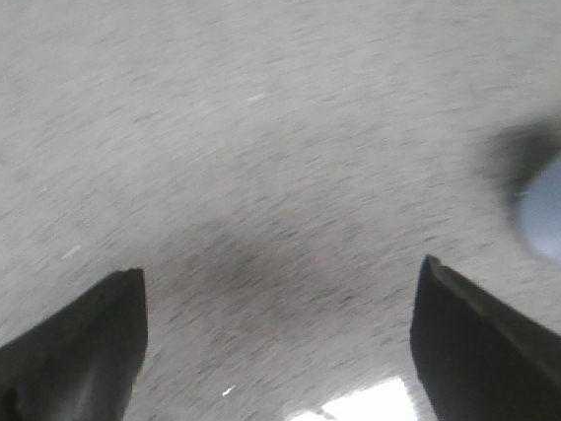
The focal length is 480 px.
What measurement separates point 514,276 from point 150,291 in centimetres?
22.2

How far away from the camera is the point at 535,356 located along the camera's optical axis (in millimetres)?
74

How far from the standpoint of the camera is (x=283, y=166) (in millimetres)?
313

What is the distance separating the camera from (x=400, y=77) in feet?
1.084

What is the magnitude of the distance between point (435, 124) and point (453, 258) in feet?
0.295

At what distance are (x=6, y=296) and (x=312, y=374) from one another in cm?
18.4

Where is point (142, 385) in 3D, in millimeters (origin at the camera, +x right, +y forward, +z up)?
(-78, 280, -98)

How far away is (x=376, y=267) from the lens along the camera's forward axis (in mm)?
300

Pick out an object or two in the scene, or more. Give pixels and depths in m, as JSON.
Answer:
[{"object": "blue cup", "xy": [560, 214], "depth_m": 0.259}]

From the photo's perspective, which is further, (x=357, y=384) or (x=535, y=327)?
(x=357, y=384)

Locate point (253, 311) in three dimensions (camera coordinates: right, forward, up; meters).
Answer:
(-0.016, 0.292, -0.060)

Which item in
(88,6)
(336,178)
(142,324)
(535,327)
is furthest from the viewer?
(88,6)

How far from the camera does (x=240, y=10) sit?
1.109 feet

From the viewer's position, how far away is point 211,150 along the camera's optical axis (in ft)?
1.029

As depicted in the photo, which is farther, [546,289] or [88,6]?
[88,6]

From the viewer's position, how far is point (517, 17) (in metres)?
0.344

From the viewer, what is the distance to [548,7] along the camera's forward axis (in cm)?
34.7

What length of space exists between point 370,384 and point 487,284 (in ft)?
0.308
